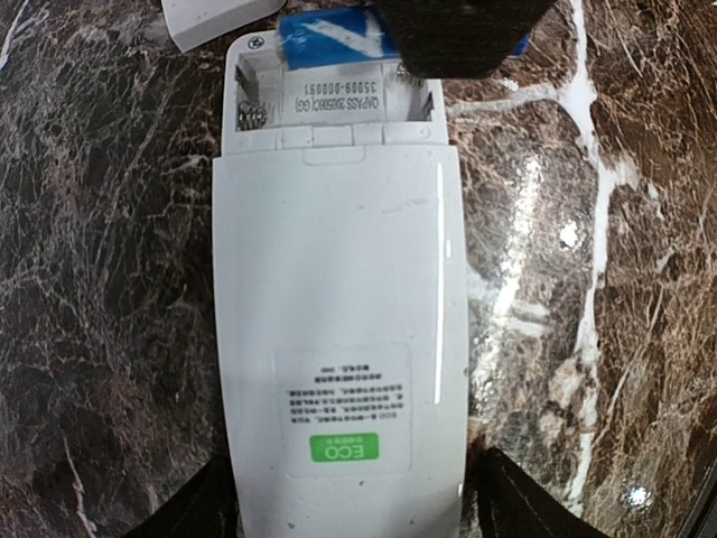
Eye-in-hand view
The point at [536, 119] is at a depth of 95 mm.
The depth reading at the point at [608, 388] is 94 mm.
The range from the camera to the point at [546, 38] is 94 mm.
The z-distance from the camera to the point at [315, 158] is 78 mm.
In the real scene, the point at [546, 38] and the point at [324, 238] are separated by 95 mm, point to point.
